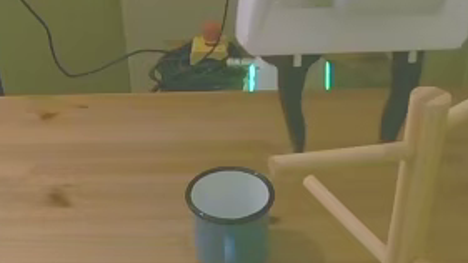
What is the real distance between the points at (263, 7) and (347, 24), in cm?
7.4
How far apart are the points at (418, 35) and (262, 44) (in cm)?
13.6
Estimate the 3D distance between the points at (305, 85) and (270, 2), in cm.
8.2
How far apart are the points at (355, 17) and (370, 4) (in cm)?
1.6
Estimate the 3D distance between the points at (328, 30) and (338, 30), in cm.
0.9
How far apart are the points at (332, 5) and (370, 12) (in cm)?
3.4
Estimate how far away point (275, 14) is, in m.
0.529
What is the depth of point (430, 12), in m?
0.552
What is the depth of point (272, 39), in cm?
53.6
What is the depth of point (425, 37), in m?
0.559
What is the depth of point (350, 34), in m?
0.546
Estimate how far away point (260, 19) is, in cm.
52.5
